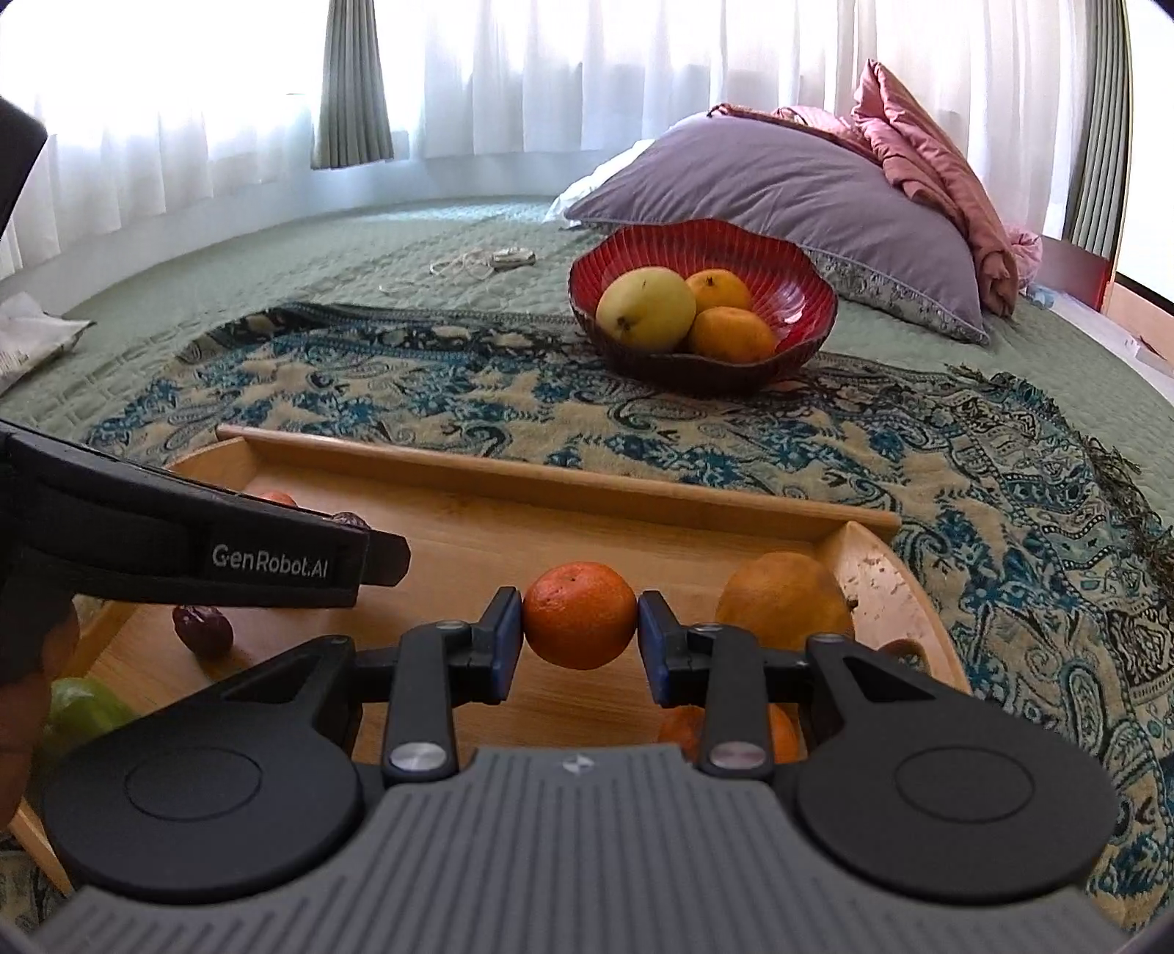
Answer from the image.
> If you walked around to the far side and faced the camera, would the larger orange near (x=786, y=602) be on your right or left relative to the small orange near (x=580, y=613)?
Left.
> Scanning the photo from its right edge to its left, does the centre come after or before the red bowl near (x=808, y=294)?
After.
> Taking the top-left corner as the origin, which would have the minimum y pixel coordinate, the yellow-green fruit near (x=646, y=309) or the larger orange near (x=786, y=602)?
The yellow-green fruit.
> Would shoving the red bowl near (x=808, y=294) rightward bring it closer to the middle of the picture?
No.
